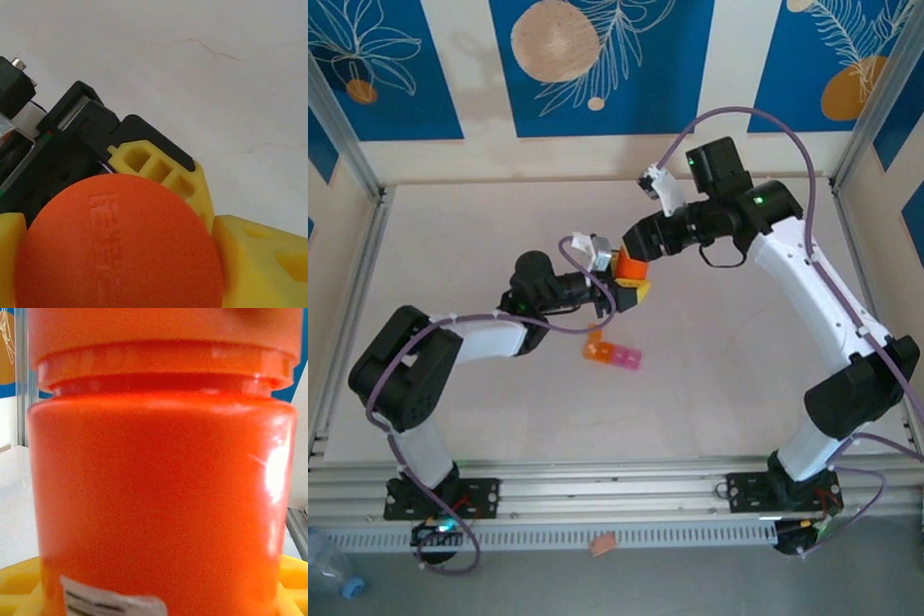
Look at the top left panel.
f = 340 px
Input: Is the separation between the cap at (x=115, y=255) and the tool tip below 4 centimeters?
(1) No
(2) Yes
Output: (2) Yes
